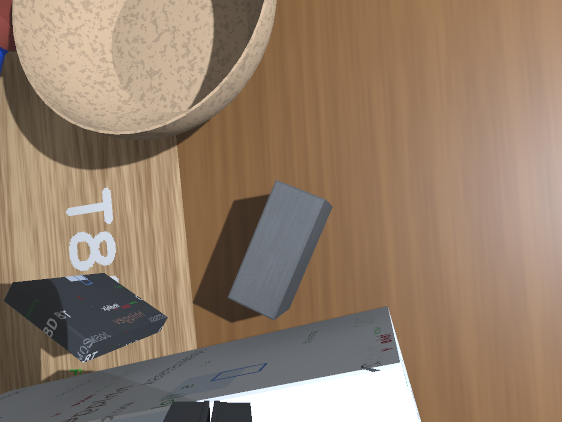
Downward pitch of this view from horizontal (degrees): 77
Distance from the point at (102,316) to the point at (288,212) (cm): 9
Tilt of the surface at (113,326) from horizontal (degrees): 90
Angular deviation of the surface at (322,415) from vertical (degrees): 90
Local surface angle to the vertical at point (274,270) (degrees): 90
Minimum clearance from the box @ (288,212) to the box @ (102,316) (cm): 5
